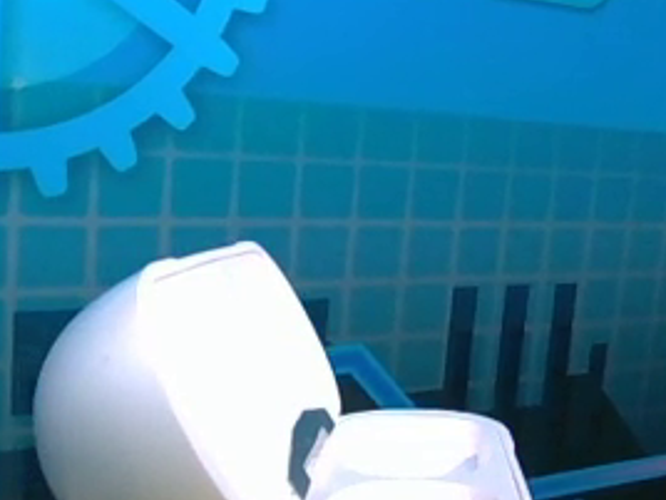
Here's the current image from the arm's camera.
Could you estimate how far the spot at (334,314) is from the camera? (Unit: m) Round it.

around 0.57m

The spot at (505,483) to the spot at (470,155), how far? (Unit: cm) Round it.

around 53cm

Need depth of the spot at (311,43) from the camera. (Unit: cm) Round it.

around 53cm

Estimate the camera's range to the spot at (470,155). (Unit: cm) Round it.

around 59cm

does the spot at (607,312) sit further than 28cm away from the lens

yep

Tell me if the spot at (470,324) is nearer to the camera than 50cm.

nope

